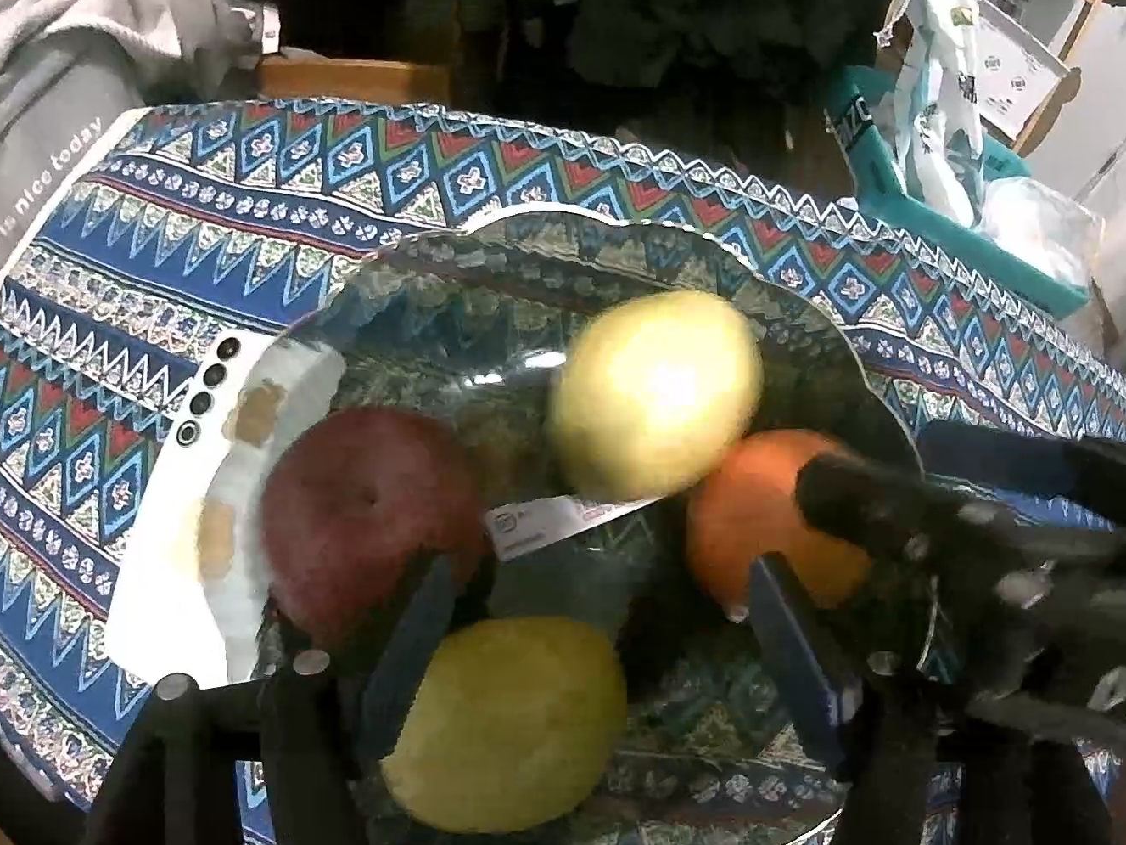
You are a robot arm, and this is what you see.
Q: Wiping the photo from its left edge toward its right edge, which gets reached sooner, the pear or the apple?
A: the apple
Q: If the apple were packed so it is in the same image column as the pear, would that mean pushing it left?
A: no
